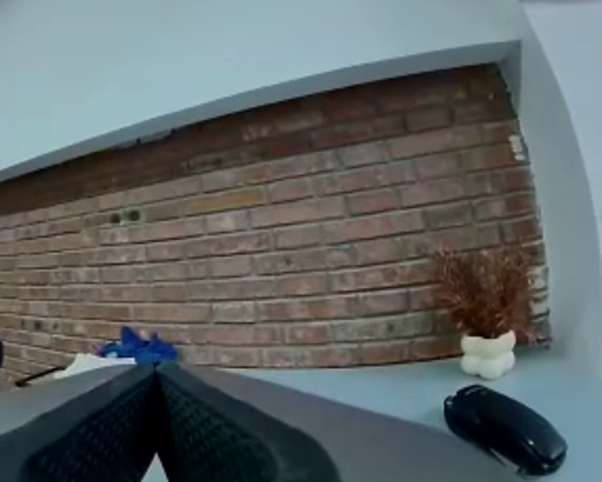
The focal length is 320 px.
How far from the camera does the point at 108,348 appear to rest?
0.761 m

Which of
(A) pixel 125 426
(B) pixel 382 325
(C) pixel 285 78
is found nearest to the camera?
(A) pixel 125 426

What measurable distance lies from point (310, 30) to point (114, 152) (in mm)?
678

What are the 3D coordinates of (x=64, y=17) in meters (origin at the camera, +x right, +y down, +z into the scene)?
(-0.764, -0.815, 0.746)

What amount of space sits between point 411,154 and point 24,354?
4.685 ft

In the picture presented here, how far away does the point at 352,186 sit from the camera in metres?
0.818

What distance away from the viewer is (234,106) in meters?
0.756

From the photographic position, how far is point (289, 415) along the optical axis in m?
0.076

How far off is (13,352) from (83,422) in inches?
53.39

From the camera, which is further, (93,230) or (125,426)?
(93,230)

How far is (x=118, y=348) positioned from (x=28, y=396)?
863 millimetres

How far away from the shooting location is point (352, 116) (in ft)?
2.697

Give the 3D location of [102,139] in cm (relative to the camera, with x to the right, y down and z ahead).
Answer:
(-54.5, -29.2, 74.9)

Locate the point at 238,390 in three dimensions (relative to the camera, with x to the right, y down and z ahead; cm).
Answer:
(-1.5, 4.4, 9.0)

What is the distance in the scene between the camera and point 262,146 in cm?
83.3

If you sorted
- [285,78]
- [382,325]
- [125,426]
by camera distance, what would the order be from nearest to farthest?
[125,426], [285,78], [382,325]

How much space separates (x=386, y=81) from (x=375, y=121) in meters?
0.115

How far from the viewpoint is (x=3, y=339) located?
866 millimetres

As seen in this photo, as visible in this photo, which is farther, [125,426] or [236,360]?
[236,360]

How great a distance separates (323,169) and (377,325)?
15.54 inches

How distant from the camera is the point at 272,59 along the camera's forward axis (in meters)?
0.699

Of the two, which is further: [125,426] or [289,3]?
[289,3]

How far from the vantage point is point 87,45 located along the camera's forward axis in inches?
28.84
